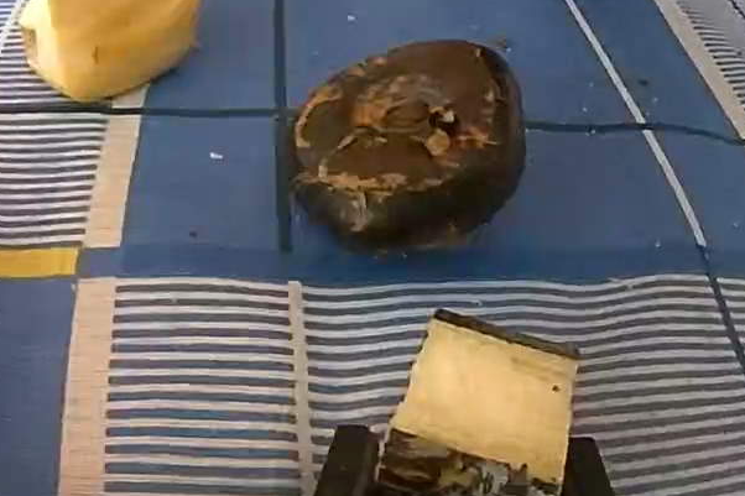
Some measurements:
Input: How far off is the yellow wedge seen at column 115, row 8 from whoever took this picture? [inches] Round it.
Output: It's about 6 inches away.
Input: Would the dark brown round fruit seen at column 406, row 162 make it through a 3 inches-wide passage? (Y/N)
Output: Y
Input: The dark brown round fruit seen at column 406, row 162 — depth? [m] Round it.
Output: Depth: 0.14 metres.
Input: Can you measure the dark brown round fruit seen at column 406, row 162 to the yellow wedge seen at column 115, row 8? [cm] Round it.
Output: Roughly 8 centimetres in a straight line.
